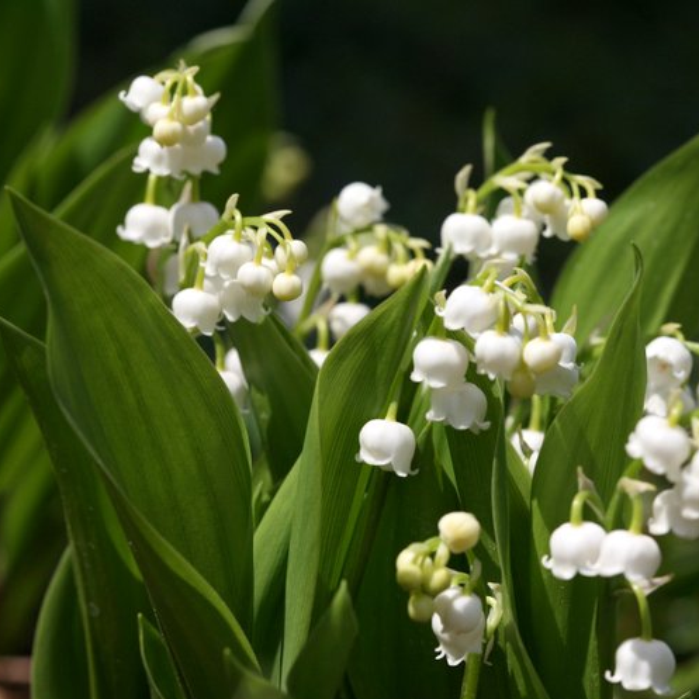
Can you tell how far the lily of the valley flower at (643, 665) is from the camera, in centimetres? Return JSON.
Answer: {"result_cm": 25.3}
Depth estimate for the broad green leaf at (148, 405), please. Give it in centimetres. Return JSON.
Answer: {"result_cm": 26.0}
